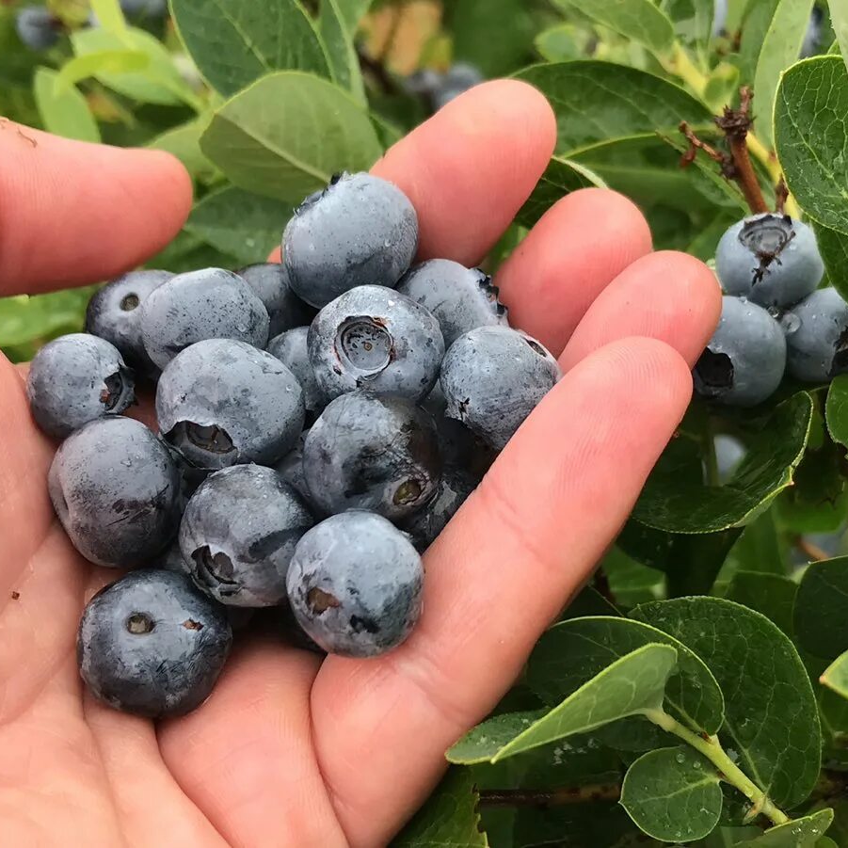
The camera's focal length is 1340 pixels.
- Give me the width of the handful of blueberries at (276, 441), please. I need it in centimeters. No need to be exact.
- 5 centimeters
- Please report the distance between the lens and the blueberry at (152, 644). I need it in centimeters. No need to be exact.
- Somewhere near 15 centimeters.
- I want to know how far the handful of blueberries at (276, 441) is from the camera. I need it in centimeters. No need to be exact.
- Approximately 16 centimeters.
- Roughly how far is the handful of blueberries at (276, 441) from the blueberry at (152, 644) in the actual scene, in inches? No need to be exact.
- About 1 inch.
